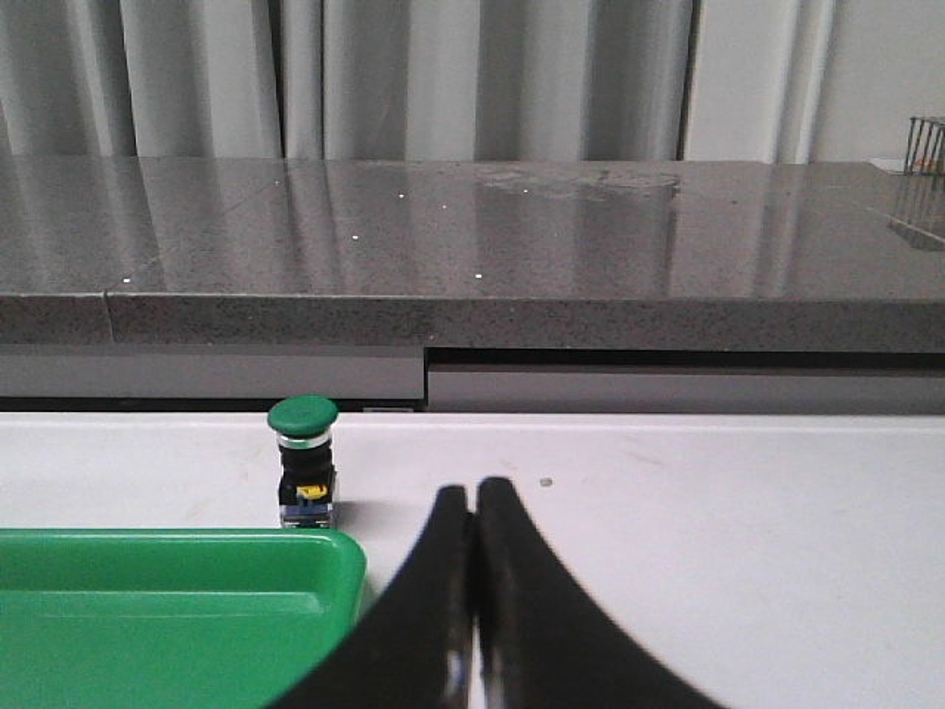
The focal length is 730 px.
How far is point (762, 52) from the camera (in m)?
1.030
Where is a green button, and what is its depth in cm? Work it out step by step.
Position in the image: (300, 417)
Opposite edges: (267, 415), (337, 415)
Size in the image = 337 - 267 = 70 px
Actual size: about 3.8 cm
Depth = focal length * actual size / size in the image = 730 * 3.8 / 70 = 39.6 cm
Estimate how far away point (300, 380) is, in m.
0.563
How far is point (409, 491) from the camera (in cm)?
46.7
